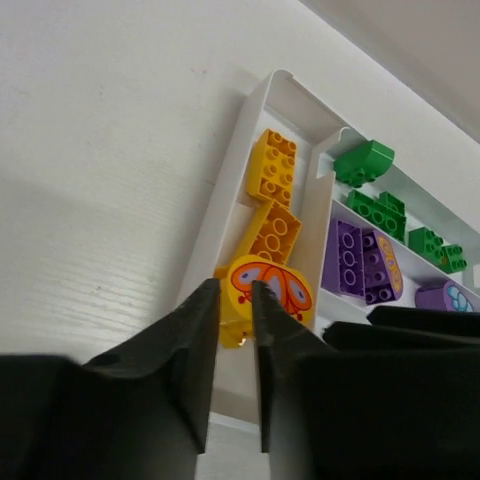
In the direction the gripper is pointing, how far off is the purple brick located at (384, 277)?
10.7 centimetres forward.
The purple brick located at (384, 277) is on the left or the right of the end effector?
That's right.
